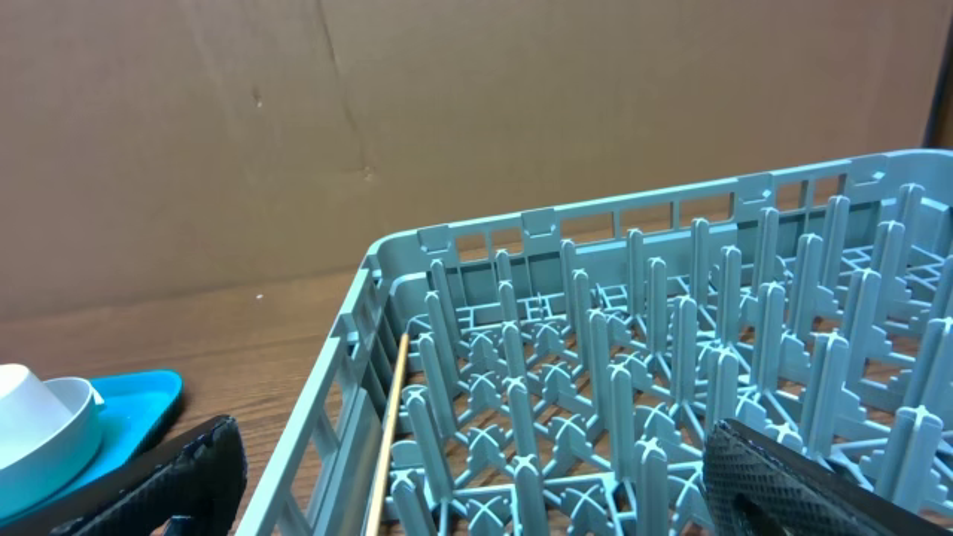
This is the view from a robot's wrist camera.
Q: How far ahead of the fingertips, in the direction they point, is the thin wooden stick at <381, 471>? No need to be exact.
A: 15 centimeters
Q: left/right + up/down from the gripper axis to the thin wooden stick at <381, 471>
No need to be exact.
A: left by 6 centimeters, down by 17 centimeters
